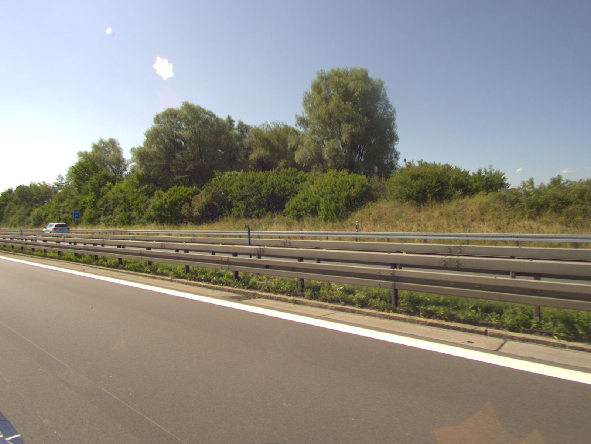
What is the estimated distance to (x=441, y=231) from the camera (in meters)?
22.9

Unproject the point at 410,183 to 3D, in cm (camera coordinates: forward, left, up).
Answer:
(2714, -825, 270)

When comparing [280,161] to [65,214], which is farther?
[65,214]

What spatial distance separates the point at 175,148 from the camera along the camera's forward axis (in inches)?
1952

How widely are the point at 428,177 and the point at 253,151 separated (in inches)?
1407

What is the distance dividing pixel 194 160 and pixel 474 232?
35055 millimetres

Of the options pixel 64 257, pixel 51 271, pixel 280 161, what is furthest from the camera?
pixel 280 161

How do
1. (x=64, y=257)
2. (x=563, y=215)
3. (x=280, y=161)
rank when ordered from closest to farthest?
1. (x=64, y=257)
2. (x=563, y=215)
3. (x=280, y=161)

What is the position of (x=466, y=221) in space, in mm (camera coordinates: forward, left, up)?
(23030, -10348, 50)

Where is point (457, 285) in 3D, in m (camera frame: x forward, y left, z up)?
(5.40, -2.30, -0.88)

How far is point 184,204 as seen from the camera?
4228cm

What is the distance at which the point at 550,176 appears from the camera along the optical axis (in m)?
23.6

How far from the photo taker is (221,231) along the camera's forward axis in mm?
35548

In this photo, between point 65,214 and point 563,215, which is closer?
point 563,215

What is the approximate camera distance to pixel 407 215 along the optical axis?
84.7 ft

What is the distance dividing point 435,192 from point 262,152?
36.6 meters

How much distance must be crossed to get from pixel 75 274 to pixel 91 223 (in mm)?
55761

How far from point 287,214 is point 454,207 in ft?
47.2

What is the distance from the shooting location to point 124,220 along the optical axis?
50759 mm

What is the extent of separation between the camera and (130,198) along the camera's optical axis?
53.3 m

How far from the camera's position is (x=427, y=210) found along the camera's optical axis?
2540cm

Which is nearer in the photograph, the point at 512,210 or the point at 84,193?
the point at 512,210

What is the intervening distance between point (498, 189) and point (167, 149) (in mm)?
38519
